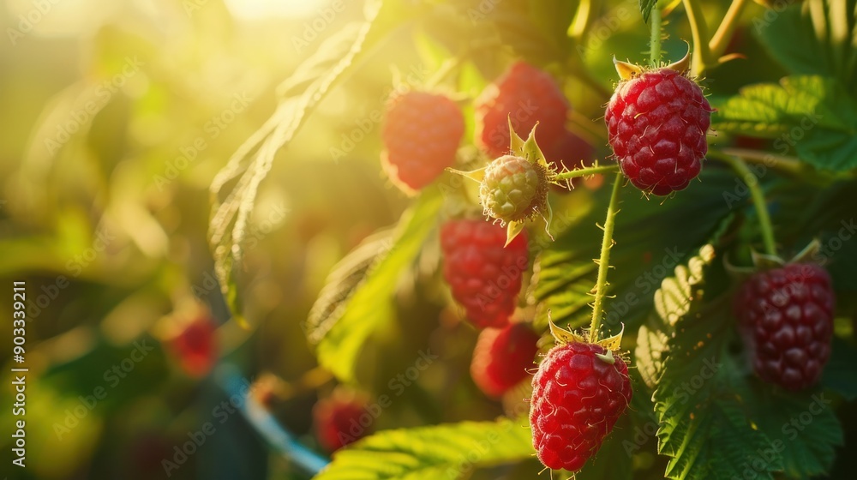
To fit around the raspberry at (x=659, y=129), the fingers should spread 2 cm.
To fit around the blurred red berry at (x=483, y=269), the fingers should spread 2 cm.
Comparing the blurred red berry at (x=483, y=269) and the raspberry at (x=659, y=129), the more distant object is the blurred red berry.
